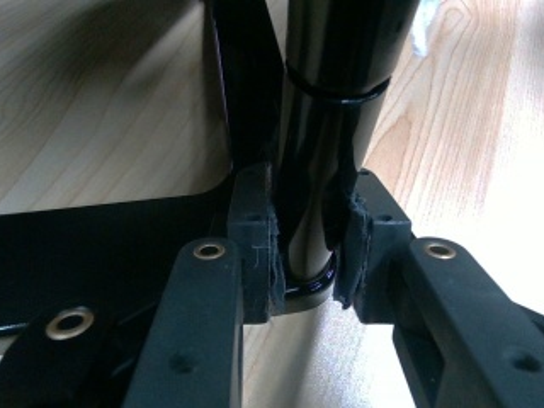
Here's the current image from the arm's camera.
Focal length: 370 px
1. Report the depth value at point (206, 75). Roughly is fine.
around 173 millimetres
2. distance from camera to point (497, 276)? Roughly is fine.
around 122 millimetres
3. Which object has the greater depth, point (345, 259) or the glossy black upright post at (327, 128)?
point (345, 259)
